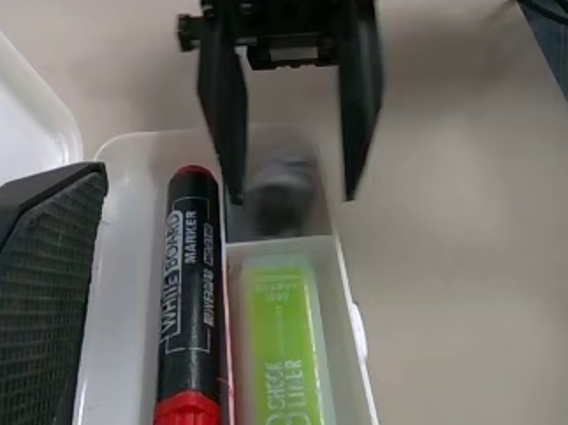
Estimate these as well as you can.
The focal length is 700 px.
(1) Estimate the camera's range to the surface at <465, 167>. In centimeters, please.
Solution: I'd estimate 29 cm.
(2) If you measured from the camera, how much farther would the surface at <34, 81> be than the surface at <29, 276> in centimeters?
Solution: 18 cm.
(3) Guess how far the surface at <58, 295> is from the lens. In centimeters, please.
Solution: Somewhere near 8 cm.
(4) Give me the range from the camera to the surface at <224, 151>. In centimeters, please.
Solution: Its depth is about 24 cm.
(5) Assess if the surface at <90, 100> is at a larger distance from the camera than the surface at <203, 36>. (Y/N)
Solution: Y
(6) For the log: distance between the surface at <224, 151> and the surface at <34, 81> in centimeters?
Solution: Estimated: 8 cm.
(7) what's the real distance the surface at <203, 36> to the surface at <465, 167>
In centimeters, please.
Solution: Just about 12 cm.
